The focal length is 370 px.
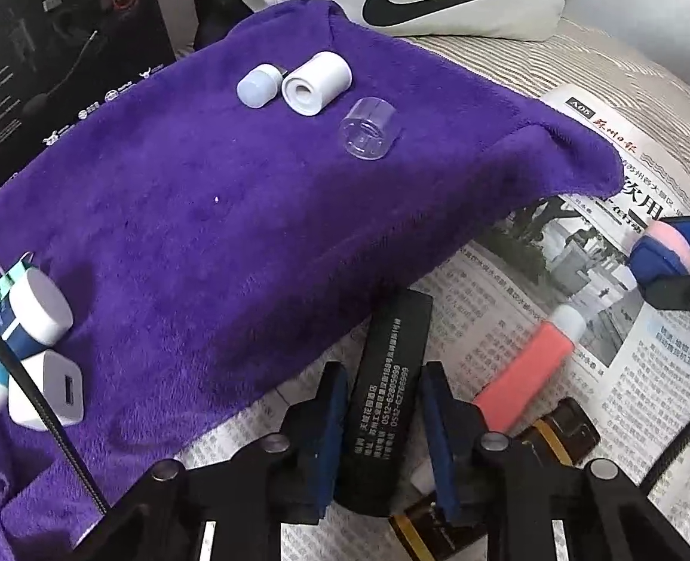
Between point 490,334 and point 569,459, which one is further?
point 490,334

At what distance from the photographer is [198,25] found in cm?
28.2

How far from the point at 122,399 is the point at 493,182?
0.562ft

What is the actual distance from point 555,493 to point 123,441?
146 millimetres

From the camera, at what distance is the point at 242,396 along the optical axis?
0.391ft

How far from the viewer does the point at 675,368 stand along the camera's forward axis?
0.357ft

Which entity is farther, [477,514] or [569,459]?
[569,459]

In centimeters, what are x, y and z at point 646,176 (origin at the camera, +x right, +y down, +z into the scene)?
(18.4, -6.5, 16.3)

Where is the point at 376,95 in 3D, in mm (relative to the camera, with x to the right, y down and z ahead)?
(17, -113, 203)

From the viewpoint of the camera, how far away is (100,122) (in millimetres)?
187

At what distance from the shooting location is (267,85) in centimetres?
19.7

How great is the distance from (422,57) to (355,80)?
53mm

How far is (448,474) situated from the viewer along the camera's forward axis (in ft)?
0.229

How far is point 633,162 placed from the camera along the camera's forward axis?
6.61 inches

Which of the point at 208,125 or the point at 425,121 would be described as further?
the point at 208,125

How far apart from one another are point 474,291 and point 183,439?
0.417 feet

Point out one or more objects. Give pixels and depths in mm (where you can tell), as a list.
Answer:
- black box [29,15]
- binder clip [6,288]
- white charger [47,392]
- clear cup [367,128]
- blue-white roll [24,320]
- pink tube [526,374]: 112 mm

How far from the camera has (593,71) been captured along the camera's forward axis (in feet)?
0.778
